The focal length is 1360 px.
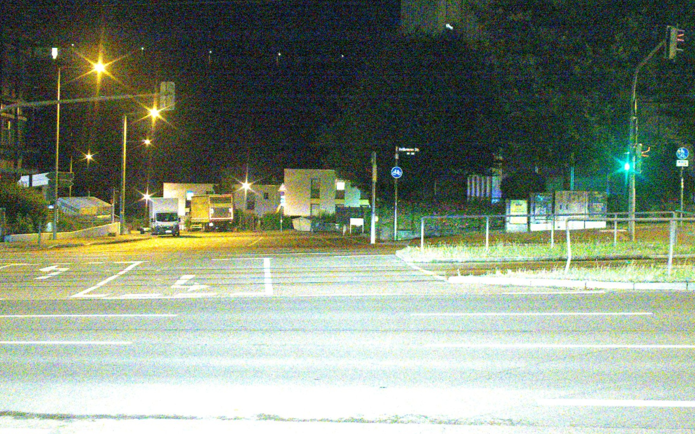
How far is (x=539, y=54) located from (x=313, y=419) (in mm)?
41953

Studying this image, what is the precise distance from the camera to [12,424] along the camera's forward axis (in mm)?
9311

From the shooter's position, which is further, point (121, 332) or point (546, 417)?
point (121, 332)

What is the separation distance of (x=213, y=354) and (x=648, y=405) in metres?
4.63

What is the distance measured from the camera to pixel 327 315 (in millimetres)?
17493

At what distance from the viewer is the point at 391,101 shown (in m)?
55.7

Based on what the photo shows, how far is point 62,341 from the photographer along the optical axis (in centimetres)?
1445

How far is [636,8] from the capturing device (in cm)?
5302

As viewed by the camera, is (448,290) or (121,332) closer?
(121,332)

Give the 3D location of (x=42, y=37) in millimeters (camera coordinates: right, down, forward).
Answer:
(-17212, -10078, 77117)

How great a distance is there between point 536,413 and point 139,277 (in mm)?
17470

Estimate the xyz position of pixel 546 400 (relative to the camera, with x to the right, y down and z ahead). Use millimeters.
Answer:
(1575, 1444, 10801)

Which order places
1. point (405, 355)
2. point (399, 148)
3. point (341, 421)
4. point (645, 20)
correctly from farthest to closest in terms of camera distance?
point (399, 148)
point (645, 20)
point (405, 355)
point (341, 421)

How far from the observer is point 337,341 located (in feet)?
47.7

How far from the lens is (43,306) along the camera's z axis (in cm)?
1933

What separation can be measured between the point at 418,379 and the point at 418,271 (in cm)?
1473

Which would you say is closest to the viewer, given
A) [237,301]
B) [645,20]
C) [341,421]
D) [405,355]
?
[341,421]

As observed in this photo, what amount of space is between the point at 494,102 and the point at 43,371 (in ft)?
148

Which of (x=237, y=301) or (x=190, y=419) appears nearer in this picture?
(x=190, y=419)

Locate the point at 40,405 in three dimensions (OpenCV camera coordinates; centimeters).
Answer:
(-227, 138, 1009)

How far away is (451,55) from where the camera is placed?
5603 centimetres

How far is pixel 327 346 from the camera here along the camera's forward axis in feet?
46.3

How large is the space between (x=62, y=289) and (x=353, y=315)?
25.1 feet
